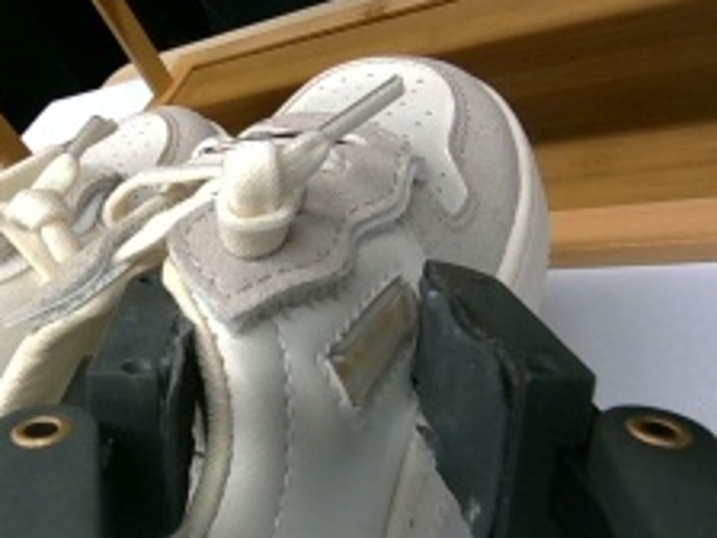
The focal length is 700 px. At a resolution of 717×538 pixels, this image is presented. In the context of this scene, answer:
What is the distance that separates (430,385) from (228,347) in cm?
2.7

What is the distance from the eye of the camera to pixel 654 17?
333 millimetres

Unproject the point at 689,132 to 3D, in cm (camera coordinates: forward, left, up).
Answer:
(27.6, -11.9, 5.0)

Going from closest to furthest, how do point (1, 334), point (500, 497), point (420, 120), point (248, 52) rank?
point (500, 497)
point (1, 334)
point (420, 120)
point (248, 52)

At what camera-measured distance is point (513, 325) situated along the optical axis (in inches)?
3.27

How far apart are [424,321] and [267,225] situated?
25 millimetres

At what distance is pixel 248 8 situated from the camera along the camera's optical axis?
1757 millimetres

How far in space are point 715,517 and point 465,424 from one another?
0.088 feet

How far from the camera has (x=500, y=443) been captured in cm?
7.5

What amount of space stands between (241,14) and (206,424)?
1826 mm

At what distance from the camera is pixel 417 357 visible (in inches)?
3.86

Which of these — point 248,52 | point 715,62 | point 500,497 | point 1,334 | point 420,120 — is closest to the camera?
point 500,497

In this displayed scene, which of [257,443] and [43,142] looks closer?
[257,443]

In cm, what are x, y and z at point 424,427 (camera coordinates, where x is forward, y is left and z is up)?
(9.8, -0.9, -2.2)

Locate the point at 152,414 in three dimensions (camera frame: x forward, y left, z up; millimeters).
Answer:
(70, 22, -15)

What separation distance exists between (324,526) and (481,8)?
14.34 inches

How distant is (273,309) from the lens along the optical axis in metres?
0.087

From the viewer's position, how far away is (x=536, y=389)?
0.072 meters

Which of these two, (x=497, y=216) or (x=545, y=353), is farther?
(x=497, y=216)

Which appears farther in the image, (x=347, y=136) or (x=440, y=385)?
(x=347, y=136)

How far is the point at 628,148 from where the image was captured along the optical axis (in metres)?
0.281

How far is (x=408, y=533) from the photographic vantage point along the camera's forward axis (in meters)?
0.096

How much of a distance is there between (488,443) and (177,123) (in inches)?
5.31
